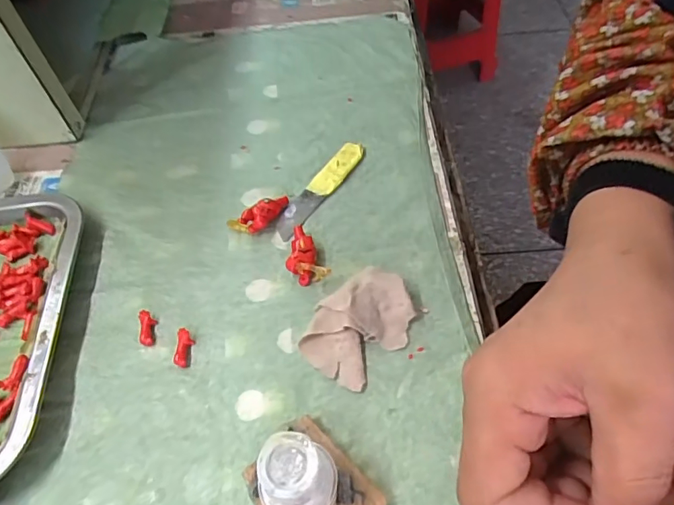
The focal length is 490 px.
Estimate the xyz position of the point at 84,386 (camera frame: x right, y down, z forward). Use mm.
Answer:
(-153, 81, 298)

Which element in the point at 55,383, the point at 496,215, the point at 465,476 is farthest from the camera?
the point at 496,215

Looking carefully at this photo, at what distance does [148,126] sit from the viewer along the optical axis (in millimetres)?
433

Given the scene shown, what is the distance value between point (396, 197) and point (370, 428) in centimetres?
17.1

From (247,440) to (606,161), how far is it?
0.779 feet

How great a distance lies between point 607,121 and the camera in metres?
0.240

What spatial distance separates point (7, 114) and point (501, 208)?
102.6 cm

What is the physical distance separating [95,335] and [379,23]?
0.375 meters

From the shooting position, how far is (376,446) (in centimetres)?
26.6

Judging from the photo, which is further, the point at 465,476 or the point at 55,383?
the point at 55,383

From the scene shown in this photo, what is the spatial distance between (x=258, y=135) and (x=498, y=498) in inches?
12.94

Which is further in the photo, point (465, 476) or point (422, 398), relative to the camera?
point (422, 398)

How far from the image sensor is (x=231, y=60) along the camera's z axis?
1.568ft

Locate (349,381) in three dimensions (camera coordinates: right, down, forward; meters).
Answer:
(0.007, 0.075, 0.288)

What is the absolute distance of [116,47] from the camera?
0.491m

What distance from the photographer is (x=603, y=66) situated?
0.917 feet

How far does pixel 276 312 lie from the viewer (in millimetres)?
321

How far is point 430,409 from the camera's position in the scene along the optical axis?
27.7 centimetres

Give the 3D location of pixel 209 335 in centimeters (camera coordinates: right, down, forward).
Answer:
(-8.1, 5.3, 31.4)

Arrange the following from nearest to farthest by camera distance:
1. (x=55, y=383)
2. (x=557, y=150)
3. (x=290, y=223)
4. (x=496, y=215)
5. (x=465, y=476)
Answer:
(x=465, y=476)
(x=557, y=150)
(x=55, y=383)
(x=290, y=223)
(x=496, y=215)

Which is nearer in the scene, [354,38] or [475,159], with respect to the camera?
[354,38]

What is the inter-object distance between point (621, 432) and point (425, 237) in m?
0.198

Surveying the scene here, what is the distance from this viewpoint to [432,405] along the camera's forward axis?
278 millimetres
